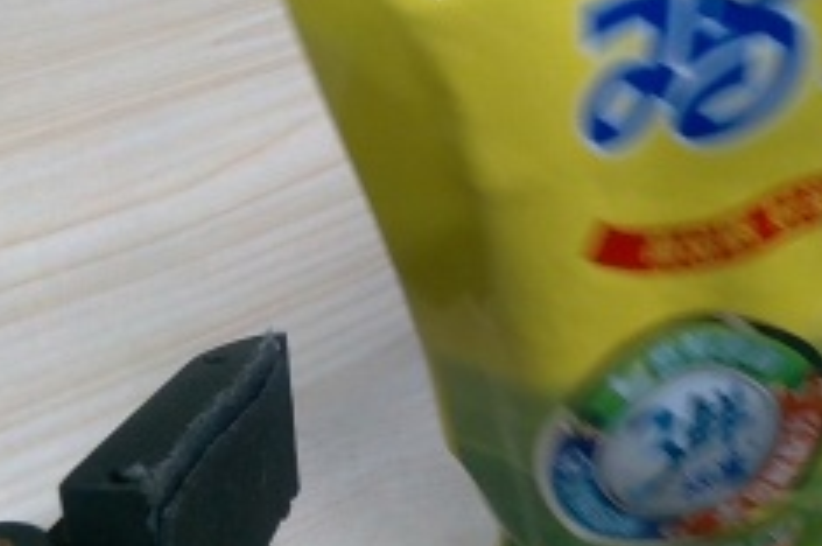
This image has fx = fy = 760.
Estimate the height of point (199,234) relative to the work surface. 0.0 cm.
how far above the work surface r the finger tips 7.7 cm.
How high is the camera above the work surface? 17.3 cm.
